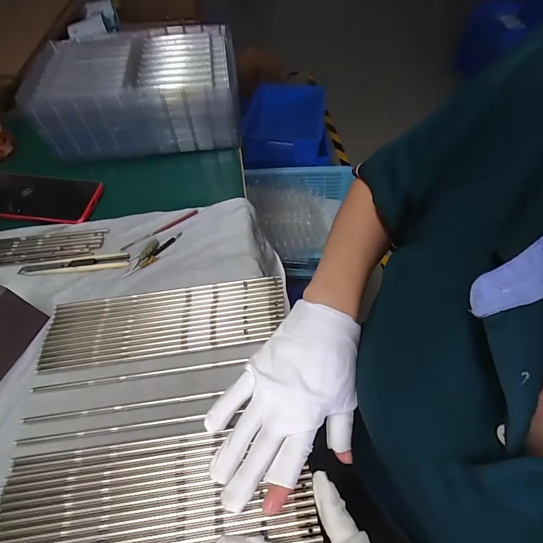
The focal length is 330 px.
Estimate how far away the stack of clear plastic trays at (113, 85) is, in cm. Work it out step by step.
Edge pixels: (16, 102), (237, 82)
True span across the line of sight ~ 34.0 cm
Span in the image = sqrt((237 - 16)**2 + (102 - 82)**2) = 222 px
Distance from the camera = focal length * true span / span in the image = 330 * 34.0 / 222 = 50.5 cm
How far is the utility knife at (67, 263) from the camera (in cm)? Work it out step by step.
Edge pixels: (18, 270), (130, 259)
True span across the line of sight ~ 13.7 cm
Span in the image = sqrt((130 - 18)**2 + (270 - 259)**2) = 113 px
Distance from the camera = focal length * true span / span in the image = 330 * 13.7 / 113 = 40.0 cm
